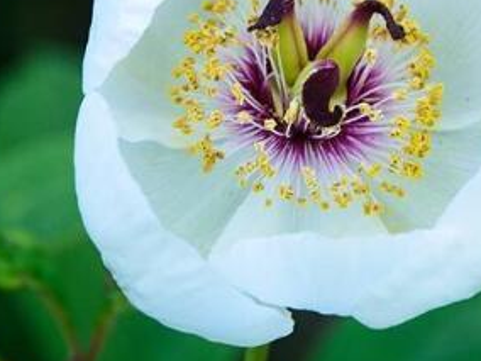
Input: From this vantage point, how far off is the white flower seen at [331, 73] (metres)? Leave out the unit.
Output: 0.281
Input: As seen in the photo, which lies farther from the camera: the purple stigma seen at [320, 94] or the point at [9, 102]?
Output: point at [9, 102]
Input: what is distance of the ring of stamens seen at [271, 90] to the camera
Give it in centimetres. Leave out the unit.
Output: 29.1
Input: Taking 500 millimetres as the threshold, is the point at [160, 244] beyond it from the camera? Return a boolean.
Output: False
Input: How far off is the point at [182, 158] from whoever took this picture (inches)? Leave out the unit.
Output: 11.1
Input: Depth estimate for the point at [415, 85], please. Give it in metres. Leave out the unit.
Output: 0.289
